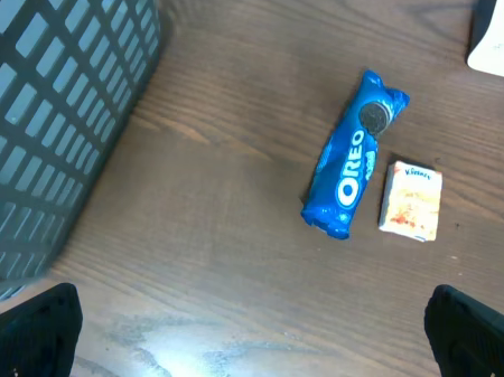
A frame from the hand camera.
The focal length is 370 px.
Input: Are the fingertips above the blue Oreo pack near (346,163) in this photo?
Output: no
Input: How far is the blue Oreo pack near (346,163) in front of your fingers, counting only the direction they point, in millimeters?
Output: 282
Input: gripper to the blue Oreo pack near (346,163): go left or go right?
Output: right
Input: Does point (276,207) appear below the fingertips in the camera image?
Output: no
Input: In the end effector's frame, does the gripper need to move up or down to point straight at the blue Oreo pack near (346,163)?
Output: down
